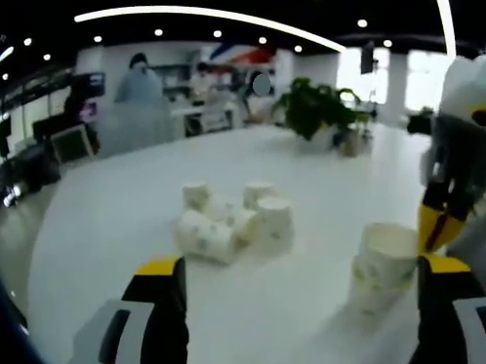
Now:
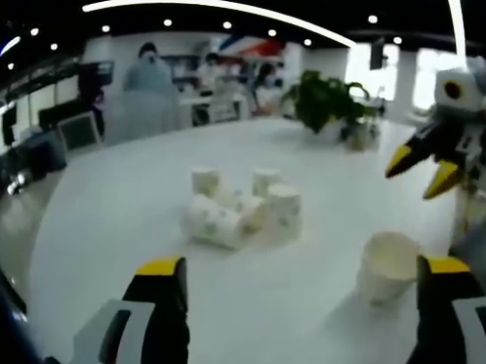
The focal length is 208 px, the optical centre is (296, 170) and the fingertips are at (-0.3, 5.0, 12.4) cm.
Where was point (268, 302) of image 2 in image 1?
[262, 314]
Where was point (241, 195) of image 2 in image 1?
[233, 209]
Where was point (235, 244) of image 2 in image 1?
[228, 258]
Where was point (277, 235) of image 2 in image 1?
[269, 248]
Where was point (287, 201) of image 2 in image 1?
[278, 214]
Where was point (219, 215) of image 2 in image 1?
[210, 230]
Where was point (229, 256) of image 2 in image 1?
[222, 269]
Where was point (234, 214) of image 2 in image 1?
[226, 228]
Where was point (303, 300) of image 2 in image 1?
[297, 311]
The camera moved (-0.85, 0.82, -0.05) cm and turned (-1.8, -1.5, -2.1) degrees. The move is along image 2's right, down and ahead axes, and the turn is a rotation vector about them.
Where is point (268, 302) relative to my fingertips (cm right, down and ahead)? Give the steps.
Same point in image 1: (262, 314)
Lens distortion: too large to triangulate
Estimated depth ≈ 21.7 cm
Right of the camera ≈ -3.4 cm
Down from the camera ≈ 16.1 cm
From the fingertips = (right, down, depth) - fingertips = (-3.4, 16.1, 21.7) - (-0.3, 5.0, 12.4) = (-3.1, 11.1, 9.3) cm
Is that point where the fingertips would close? no
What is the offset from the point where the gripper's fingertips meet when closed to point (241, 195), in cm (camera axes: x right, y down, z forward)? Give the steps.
Same point in image 1: (233, 209)
Lens distortion: small
With the camera's turn undone = (233, 209) rotated by (1.8, 1.5, 2.1) degrees = (238, 200)
Parallax in y = 200 - 195 = 5 px, too small to triangulate
Estimated depth ≈ 33.3 cm
Right of the camera ≈ -9.1 cm
Down from the camera ≈ 4.1 cm
From the fingertips = (right, down, depth) - fingertips = (-9.1, 4.1, 33.3) - (-0.3, 5.0, 12.4) = (-8.8, -0.9, 20.9) cm
Is that point where the fingertips would close? no
